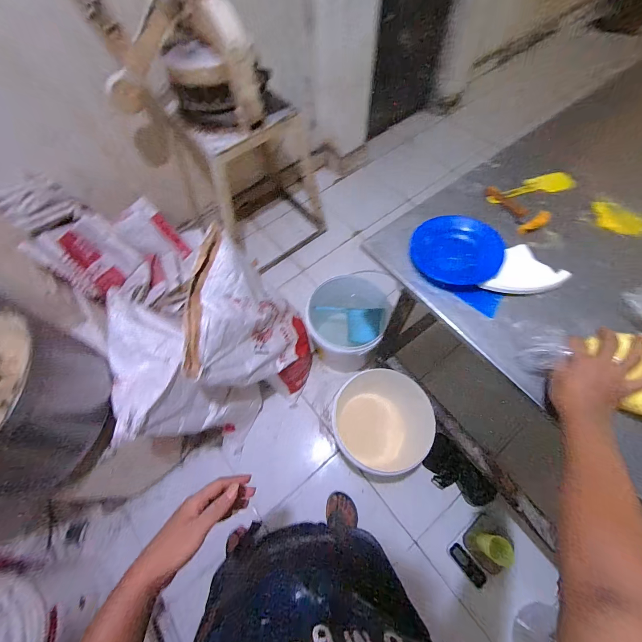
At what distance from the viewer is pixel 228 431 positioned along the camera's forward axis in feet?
3.972

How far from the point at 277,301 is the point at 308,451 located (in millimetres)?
644

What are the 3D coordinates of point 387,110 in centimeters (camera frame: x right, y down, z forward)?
(42.7, -135.4, 191.5)

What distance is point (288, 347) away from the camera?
1.103 meters

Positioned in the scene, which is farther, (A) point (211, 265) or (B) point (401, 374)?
(B) point (401, 374)

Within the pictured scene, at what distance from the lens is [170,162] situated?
1.325 metres

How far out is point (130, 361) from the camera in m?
0.827

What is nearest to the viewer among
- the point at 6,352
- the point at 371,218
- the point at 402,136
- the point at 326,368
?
the point at 6,352

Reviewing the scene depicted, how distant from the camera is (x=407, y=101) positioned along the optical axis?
1.946 m

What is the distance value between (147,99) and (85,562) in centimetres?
168.4

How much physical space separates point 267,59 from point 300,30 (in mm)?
187

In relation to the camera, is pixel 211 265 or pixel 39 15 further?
pixel 39 15

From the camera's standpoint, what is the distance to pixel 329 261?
1.674 metres

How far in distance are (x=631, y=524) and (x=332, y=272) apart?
148.3 centimetres

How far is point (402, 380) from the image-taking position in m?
1.167

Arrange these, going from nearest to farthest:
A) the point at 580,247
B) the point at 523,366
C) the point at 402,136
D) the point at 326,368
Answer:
the point at 523,366
the point at 580,247
the point at 326,368
the point at 402,136

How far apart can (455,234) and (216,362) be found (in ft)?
2.112

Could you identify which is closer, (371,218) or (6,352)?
(6,352)

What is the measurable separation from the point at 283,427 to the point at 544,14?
2.864 m

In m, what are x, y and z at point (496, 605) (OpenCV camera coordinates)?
(0.557, 0.903, 0.962)

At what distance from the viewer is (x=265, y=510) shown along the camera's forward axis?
47.30 inches

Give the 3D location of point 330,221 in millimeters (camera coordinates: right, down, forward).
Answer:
(50, -552, 1659)

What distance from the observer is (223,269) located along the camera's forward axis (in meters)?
0.826
